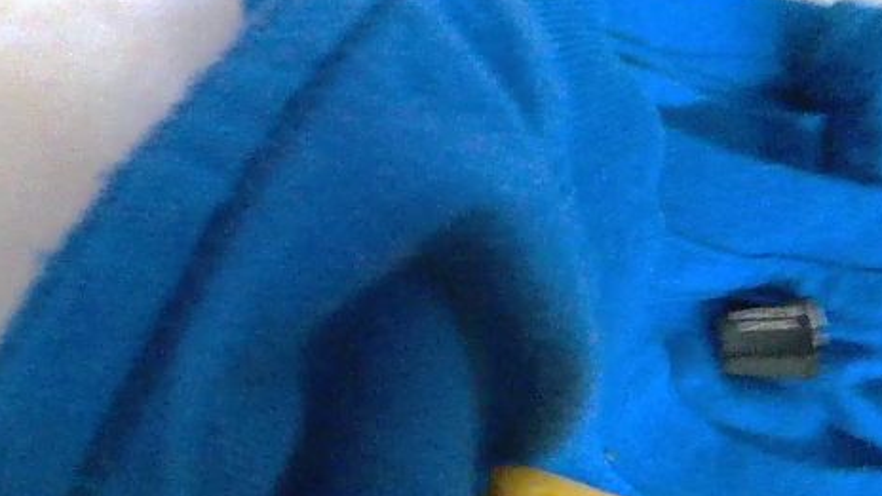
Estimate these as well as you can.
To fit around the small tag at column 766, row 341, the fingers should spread 1.2 centimeters.
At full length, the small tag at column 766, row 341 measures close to 1.8 centimeters.
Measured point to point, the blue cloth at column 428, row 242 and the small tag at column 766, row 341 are 8.3 centimeters apart.
